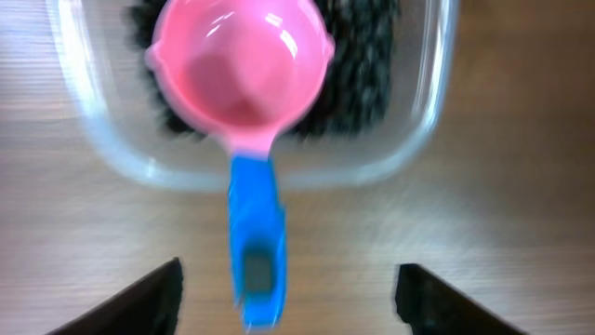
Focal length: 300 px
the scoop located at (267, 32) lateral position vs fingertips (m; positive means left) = +0.013
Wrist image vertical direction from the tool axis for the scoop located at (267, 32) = up
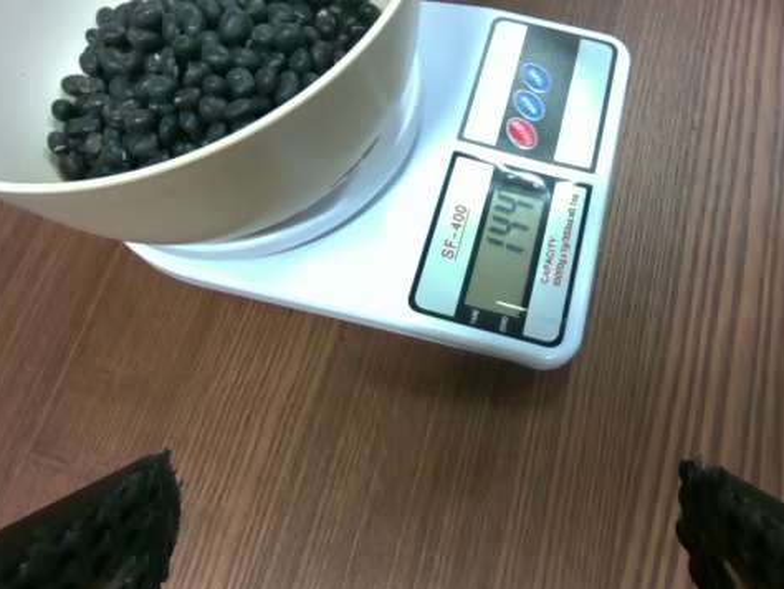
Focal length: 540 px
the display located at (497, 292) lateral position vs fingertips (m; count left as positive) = -0.020
